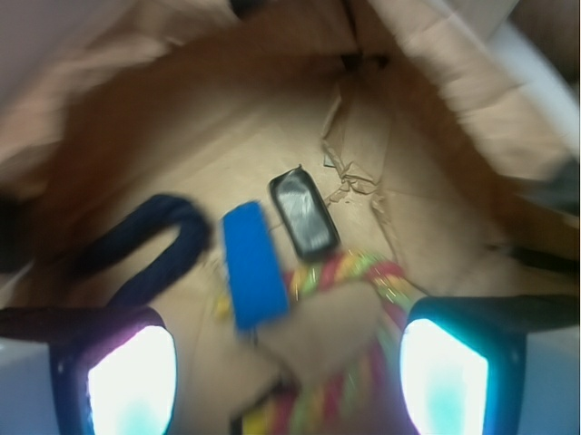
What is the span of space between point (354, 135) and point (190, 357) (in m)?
0.174

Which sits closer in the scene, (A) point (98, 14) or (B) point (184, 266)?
(A) point (98, 14)

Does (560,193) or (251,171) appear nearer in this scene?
(560,193)

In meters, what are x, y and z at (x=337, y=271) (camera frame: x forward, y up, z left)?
(0.174, -0.029, -0.036)

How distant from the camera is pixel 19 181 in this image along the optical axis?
0.391 ft

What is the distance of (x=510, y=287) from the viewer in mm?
163

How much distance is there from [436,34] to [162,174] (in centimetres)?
16.6

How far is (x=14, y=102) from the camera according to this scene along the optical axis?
118 mm

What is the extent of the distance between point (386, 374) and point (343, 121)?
0.503 ft

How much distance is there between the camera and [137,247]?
195 millimetres

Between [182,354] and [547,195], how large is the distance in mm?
196

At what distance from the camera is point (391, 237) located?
0.180 metres

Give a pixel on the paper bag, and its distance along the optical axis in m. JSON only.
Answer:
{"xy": [435, 82], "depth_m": 0.096}

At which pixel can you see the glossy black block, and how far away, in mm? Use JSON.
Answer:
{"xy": [305, 210], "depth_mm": 156}

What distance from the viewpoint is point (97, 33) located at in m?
0.121

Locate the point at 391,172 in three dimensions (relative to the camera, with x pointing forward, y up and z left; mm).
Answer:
(186, 31, -72)

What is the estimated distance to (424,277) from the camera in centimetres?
17.7

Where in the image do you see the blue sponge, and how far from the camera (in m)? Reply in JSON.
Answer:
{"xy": [254, 263], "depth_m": 0.161}

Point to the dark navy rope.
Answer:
(145, 237)

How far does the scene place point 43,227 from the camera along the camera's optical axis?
0.165 m

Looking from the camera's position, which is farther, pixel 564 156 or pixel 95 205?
pixel 95 205
